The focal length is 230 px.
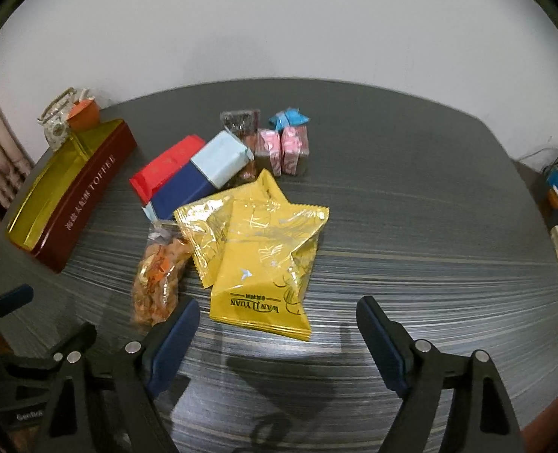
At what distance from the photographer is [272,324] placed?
0.14 meters

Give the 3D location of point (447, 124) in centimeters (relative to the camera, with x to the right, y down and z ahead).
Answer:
(31.1, -19.2, 31.6)

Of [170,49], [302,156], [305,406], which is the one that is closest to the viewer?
[305,406]

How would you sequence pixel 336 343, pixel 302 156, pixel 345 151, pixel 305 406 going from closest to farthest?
1. pixel 305 406
2. pixel 336 343
3. pixel 302 156
4. pixel 345 151

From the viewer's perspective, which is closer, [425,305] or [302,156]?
[425,305]

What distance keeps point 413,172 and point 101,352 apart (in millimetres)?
372

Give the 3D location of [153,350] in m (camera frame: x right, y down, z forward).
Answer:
(-0.043, 0.043, 0.063)

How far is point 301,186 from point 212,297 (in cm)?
13.7

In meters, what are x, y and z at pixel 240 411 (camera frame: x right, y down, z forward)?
(-0.026, 0.123, 0.118)

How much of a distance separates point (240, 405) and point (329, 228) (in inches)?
6.23

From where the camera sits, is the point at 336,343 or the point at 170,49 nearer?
the point at 336,343

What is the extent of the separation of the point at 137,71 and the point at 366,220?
575 mm

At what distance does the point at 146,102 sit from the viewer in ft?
1.34

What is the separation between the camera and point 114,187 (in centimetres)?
24.9

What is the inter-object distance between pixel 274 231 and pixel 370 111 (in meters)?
0.29

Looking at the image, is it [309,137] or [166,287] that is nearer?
[166,287]

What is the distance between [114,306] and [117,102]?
1.880ft

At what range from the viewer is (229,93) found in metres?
0.37

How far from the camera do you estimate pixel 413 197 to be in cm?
21.5

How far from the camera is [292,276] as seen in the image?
13.7 cm

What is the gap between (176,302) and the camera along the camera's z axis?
0.15 m

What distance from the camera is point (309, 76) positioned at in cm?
39.6

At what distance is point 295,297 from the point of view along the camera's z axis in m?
0.14
